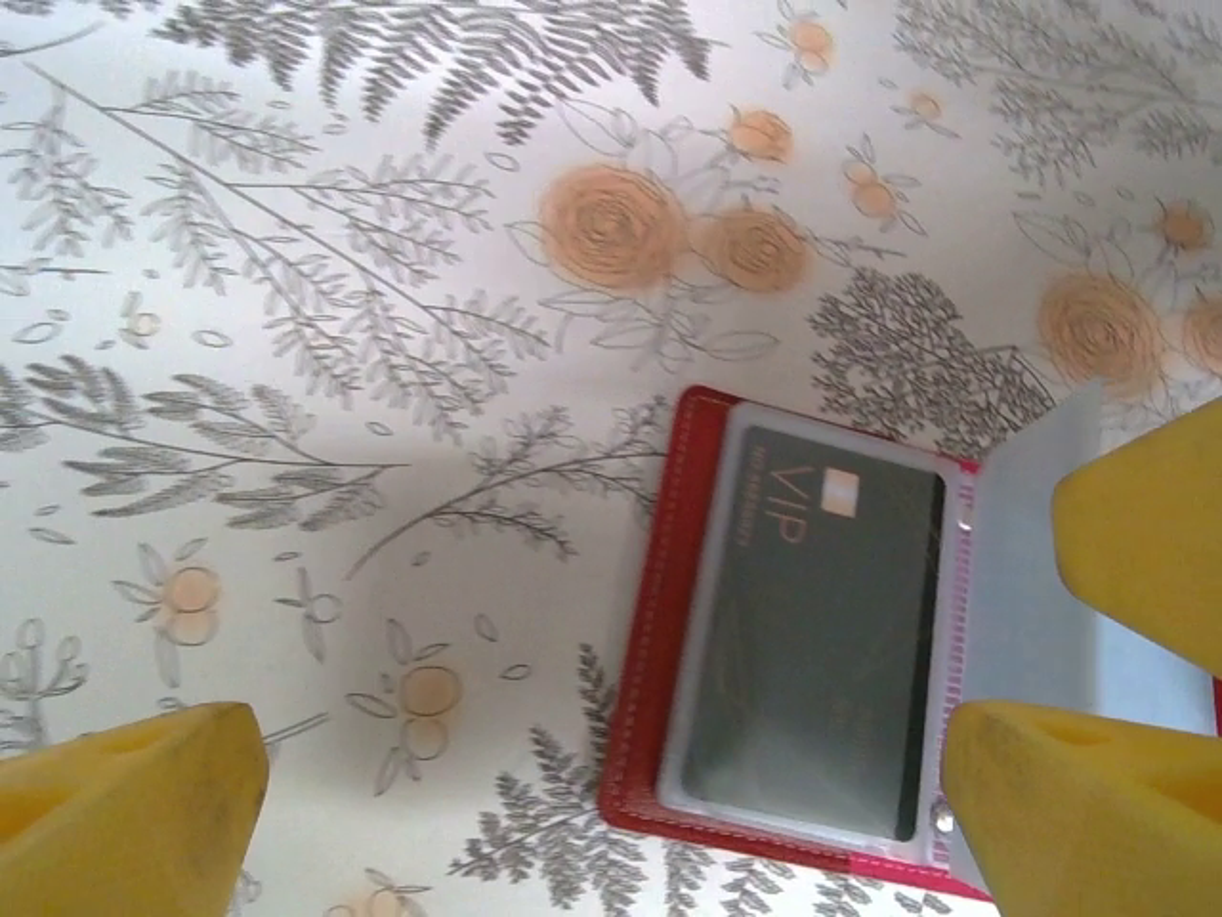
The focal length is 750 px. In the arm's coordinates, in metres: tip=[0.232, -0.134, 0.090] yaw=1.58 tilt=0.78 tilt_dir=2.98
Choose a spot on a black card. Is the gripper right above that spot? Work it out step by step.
Black card: pixel (812, 621)
Going straight down, the gripper lands at: (572, 720)
Gap right in the image: about 0.055 m
Gap up in the image: about 0.020 m
Image right, in the arm's axes = (cos(yaw), sin(yaw)) = (cos(1.58), sin(1.58)) = (-0.009, 1.000)
Image up, in the arm's axes = (-sin(yaw), cos(yaw)) = (-1.000, -0.009)
Move = gap right * image right + gap up * image up = 0.055 * (-0.009, 1.000) + 0.020 * (-1.000, -0.009) = (-0.020, 0.055) m
Goal = tip + move = (0.232, -0.134) + (-0.020, 0.055) = (0.212, -0.079) m
Distance to move = sqrt((-0.020)^2 + 0.055^2) = 0.059 m
Lined up (within 0.02 m)? 0.059 >= 0.02, so no
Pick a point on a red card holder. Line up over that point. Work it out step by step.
Red card holder: pixel (665, 614)
Going straight down, the gripper lands at: (572, 720)
Gap right in the image: about 0.021 m
Gap up in the image: about 0.023 m
Image right, in the arm's axes = (cos(yaw), sin(yaw)) = (cos(1.58), sin(1.58)) = (-0.009, 1.000)
Image up, in the arm's axes = (-sin(yaw), cos(yaw)) = (-1.000, -0.009)
Move = gap right * image right + gap up * image up = 0.021 * (-0.009, 1.000) + 0.023 * (-1.000, -0.009) = (-0.023, 0.021) m
Goal = tip + move = (0.232, -0.134) + (-0.023, 0.021) = (0.209, -0.113) m
Distance to move = sqrt((-0.023)^2 + 0.021^2) = 0.031 m
Lined up before the move (within 0.02 m)? 0.031 >= 0.02, so no
